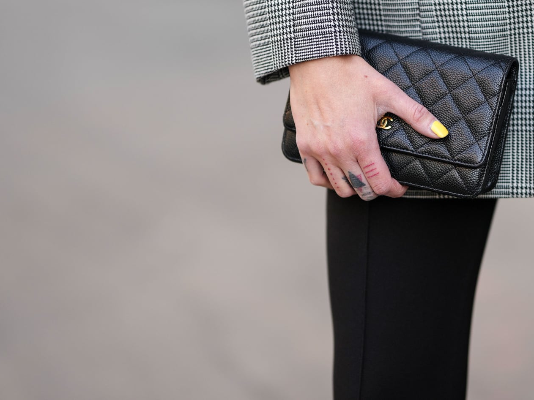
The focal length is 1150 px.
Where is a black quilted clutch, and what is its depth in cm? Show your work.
Pixel: (450, 101)
Endpoints: (289, 101), (504, 135)
Apparent size = sqrt((504 - 289)^2 + (135 - 101)^2) = 218 px
True size ≈ 18.7 cm
Distance = focal length * true size / apparent size = 1150 * 18.7 / 218 = 98.6 cm
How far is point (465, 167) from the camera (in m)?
0.973
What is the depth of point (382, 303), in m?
1.018
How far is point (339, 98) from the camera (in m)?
0.959
